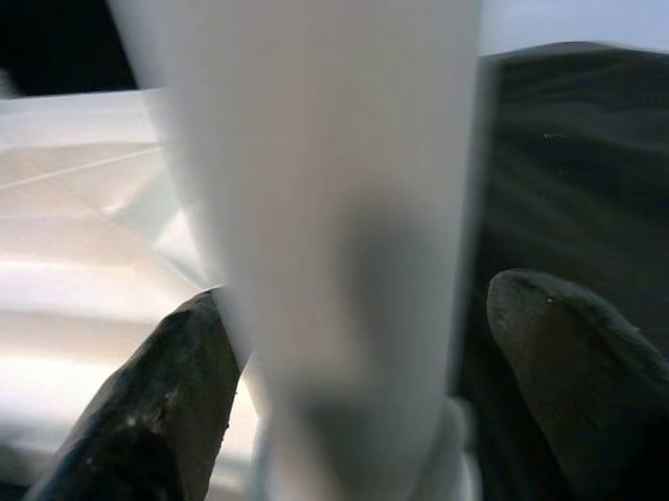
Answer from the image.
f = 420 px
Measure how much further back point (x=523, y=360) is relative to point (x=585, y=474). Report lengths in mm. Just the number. 20
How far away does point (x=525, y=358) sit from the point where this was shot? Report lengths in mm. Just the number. 87
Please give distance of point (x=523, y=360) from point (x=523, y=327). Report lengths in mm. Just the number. 8
